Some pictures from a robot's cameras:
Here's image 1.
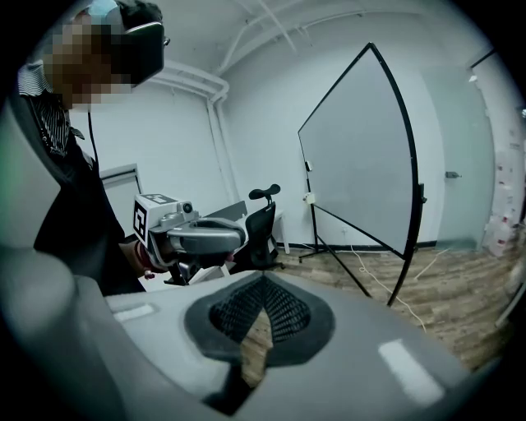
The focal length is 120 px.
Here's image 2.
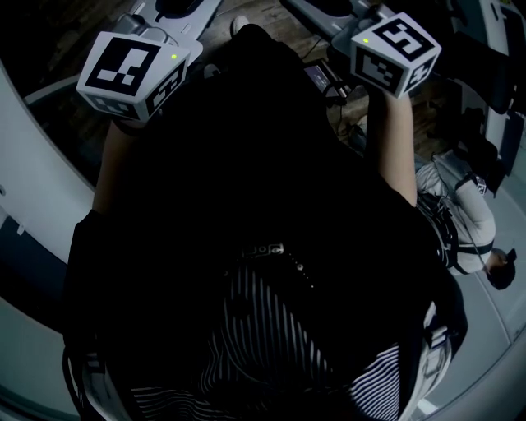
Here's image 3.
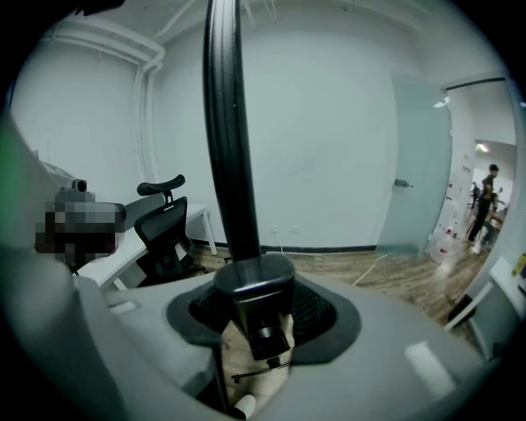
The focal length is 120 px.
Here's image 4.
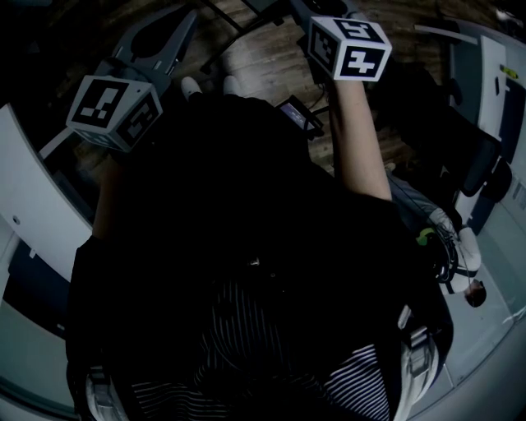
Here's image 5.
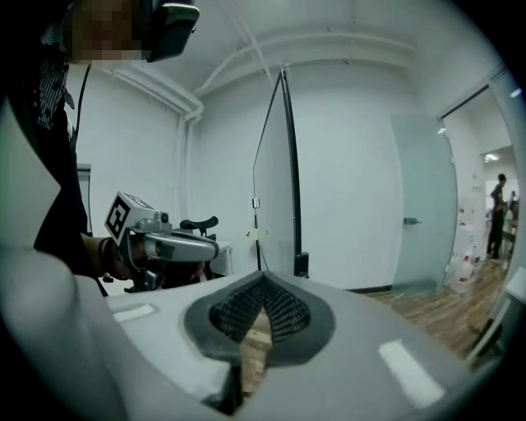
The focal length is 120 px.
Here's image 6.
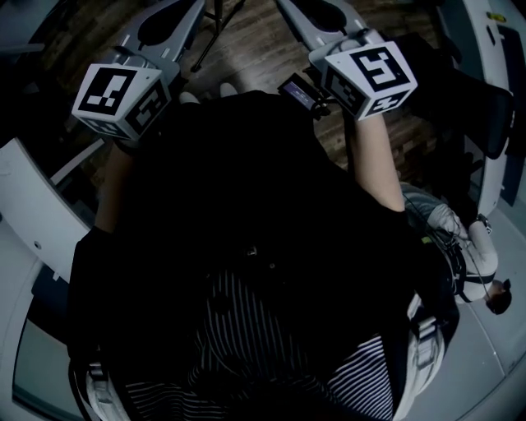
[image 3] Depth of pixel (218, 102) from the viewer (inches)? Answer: 2 inches
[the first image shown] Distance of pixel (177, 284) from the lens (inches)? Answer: 6 inches
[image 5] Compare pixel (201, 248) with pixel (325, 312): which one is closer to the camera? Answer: pixel (325, 312)
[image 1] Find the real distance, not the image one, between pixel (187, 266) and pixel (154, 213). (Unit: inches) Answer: 3 inches
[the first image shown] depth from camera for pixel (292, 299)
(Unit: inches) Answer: 3 inches
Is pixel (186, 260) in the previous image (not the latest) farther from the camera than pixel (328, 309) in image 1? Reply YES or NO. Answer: YES
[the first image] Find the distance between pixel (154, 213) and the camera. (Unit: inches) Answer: 5 inches
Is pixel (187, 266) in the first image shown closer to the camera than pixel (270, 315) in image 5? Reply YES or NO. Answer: NO
